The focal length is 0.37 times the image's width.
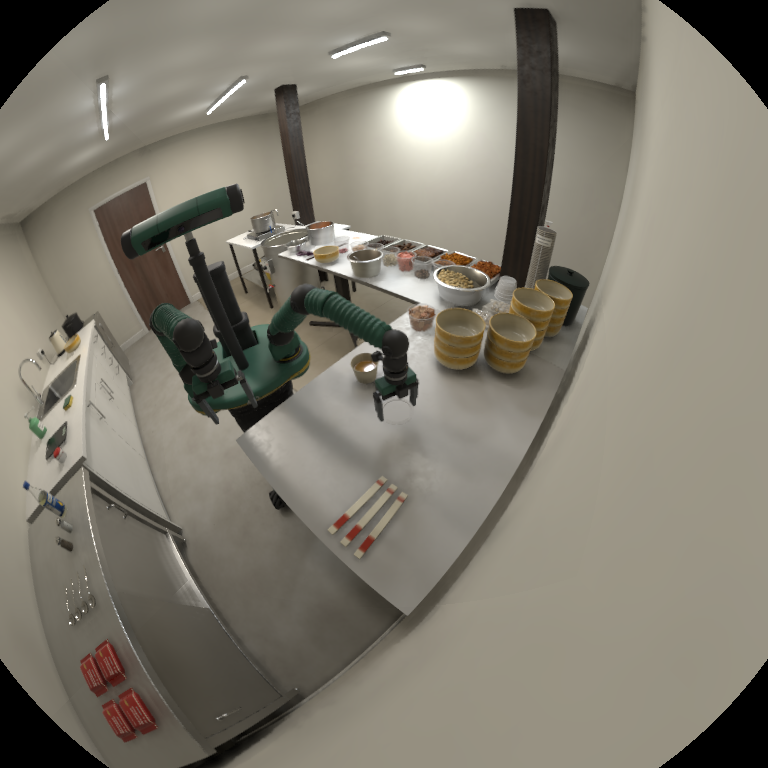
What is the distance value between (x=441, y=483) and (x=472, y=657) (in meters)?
0.649

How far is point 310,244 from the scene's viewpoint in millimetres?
2245

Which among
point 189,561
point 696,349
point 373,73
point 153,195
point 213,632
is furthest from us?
point 153,195

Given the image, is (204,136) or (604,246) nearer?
(604,246)

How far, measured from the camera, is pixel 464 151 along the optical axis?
2.044 metres

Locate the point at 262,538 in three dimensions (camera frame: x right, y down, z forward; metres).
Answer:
(-0.708, 0.901, 1.388)

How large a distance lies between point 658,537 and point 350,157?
13.729ft

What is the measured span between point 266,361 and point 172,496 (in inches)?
56.46

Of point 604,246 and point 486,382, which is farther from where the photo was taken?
point 604,246

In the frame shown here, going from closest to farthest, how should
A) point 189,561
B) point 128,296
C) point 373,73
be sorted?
point 189,561 < point 373,73 < point 128,296

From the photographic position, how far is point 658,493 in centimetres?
9.2

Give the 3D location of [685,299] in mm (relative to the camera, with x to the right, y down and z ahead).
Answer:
(251, -70, 133)

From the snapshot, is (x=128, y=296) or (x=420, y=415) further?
(x=128, y=296)

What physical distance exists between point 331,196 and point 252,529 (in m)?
4.253

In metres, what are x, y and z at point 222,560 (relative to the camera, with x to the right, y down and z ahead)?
(-0.958, 1.047, 1.271)

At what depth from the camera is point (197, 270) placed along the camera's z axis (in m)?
0.734

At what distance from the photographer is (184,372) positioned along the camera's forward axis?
881mm

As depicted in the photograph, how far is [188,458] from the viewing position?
5.751 feet

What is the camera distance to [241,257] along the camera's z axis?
378.9cm

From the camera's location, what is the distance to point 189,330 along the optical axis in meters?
0.478

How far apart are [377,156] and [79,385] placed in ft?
12.090

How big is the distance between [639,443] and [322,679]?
1656mm

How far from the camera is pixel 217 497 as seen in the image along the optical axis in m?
1.555
